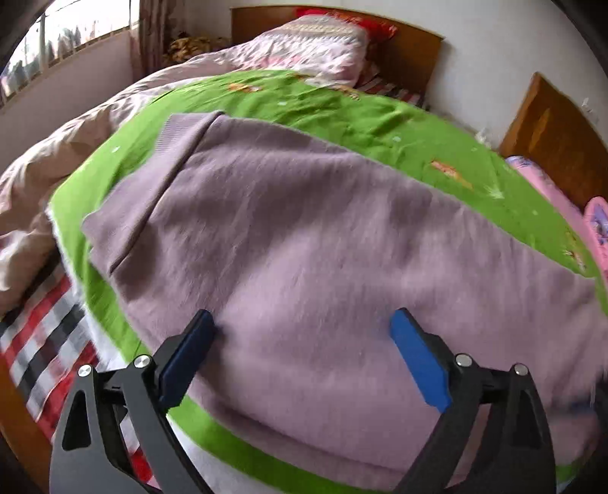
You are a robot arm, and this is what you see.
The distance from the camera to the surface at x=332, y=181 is 13.9 cm.
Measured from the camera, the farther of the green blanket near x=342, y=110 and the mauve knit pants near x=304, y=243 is the green blanket.
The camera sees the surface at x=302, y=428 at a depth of 8.4 cm.
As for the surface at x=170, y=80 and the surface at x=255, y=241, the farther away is the surface at x=170, y=80.
